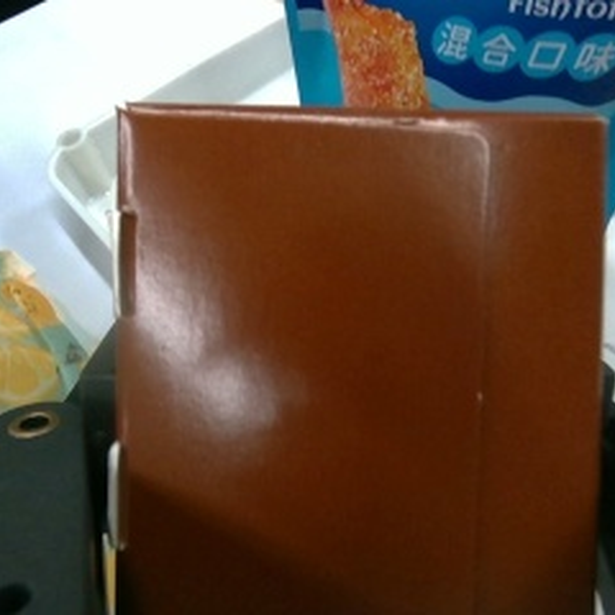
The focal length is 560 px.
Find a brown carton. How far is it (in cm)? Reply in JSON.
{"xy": [352, 360], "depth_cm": 6.7}
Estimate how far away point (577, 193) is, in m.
0.07
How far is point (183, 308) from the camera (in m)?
0.07
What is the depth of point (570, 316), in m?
0.07
